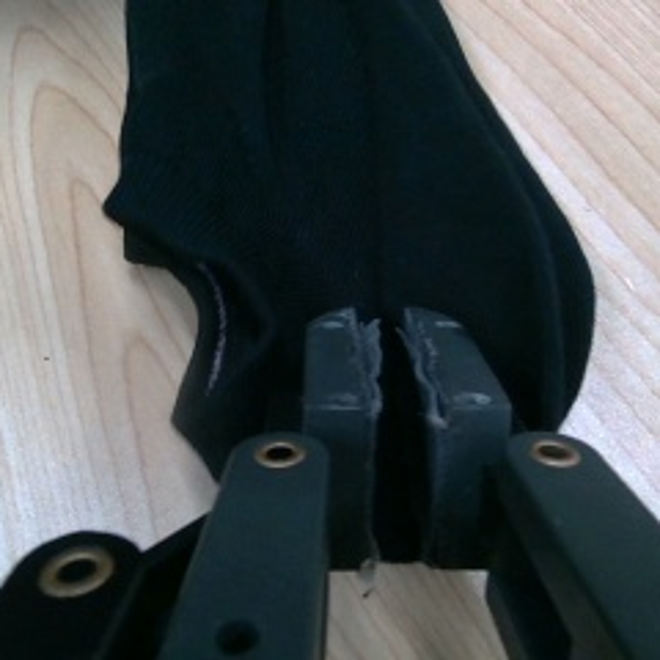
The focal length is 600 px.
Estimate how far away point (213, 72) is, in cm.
14.6
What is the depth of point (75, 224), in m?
0.145
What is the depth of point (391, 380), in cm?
9.5
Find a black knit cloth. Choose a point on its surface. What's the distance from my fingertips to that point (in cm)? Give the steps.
Where the fingertips would meet: pixel (378, 364), depth: about 11.2 cm
Black knit cloth: pixel (331, 185), depth: about 12.1 cm
Ahead = object depth - fingertip depth = 12.1 - 11.2 = 0.9 cm
Right of the fingertips: about -0.9 cm
Down from the fingertips: about -3.6 cm
Total distance = sqrt(ahead^2 + right^2 + down^2) = sqrt(0.9^2 + (-0.9)^2 + (-3.6)^2) = 3.8 cm
